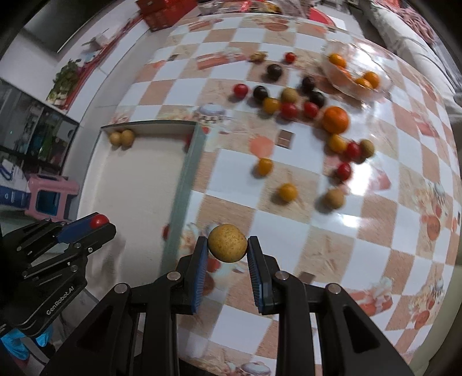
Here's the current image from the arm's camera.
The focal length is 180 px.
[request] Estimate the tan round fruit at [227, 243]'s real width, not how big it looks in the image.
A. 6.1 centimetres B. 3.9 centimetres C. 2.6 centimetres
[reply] C
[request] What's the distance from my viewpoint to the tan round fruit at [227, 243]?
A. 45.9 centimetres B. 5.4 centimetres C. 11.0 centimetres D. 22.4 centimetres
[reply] C
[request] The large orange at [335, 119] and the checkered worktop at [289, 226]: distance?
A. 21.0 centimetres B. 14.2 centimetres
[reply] B
